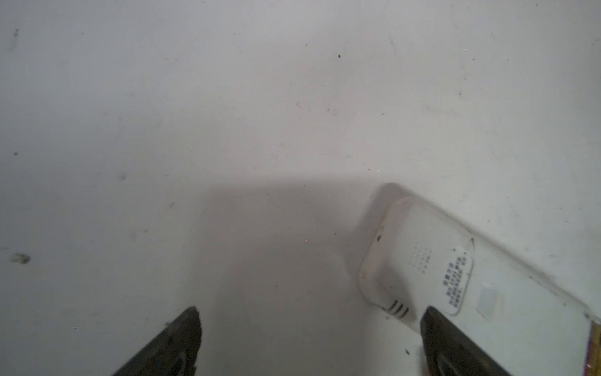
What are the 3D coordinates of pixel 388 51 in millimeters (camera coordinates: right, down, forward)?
(61, -89, 156)

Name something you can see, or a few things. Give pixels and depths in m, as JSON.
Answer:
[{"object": "short remote", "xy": [461, 269], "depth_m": 0.111}]

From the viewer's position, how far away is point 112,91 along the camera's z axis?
0.435 feet

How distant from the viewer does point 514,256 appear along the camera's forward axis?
0.128 m

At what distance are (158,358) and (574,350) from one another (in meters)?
0.178

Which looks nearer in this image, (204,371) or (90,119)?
(204,371)

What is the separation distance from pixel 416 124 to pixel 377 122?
2.6cm

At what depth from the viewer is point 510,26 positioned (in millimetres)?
173

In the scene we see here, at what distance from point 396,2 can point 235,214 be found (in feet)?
0.604

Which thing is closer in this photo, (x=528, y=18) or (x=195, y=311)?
(x=195, y=311)

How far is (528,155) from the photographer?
145mm

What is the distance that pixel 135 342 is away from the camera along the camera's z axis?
0.106 m

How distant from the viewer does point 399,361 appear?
113mm

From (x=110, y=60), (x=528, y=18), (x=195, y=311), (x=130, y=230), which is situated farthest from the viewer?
(x=528, y=18)

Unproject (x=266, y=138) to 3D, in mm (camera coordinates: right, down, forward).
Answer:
(-19, -26, 133)

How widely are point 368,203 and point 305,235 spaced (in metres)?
0.039

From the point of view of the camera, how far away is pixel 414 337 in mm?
116

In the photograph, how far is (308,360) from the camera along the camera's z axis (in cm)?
11.0
